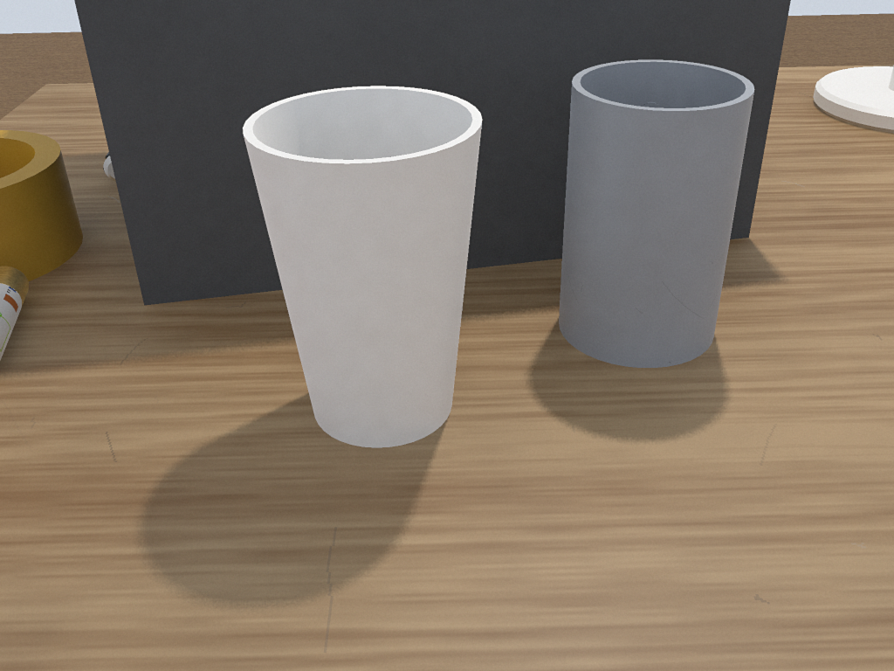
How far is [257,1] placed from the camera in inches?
13.78

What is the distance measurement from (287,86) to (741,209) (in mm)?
231

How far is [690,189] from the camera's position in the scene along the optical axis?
316 mm

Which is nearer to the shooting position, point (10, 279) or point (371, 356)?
point (371, 356)

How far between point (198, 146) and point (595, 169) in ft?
0.552

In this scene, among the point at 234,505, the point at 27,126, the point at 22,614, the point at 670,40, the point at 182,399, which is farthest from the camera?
the point at 27,126

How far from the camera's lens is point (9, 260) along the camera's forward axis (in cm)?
41.9

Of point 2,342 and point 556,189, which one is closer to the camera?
point 2,342

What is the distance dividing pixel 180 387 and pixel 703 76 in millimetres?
240

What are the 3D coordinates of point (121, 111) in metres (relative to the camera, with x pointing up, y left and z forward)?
(0.091, 0.132, 0.361)

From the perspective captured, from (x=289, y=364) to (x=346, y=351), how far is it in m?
0.079

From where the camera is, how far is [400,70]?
0.375 m

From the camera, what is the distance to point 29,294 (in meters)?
0.418

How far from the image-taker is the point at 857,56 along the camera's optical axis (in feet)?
13.677

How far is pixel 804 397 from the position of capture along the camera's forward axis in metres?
0.337

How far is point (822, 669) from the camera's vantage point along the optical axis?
0.769ft

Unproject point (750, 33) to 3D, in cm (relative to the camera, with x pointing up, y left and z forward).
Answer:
(13.5, -13.6, 39.8)
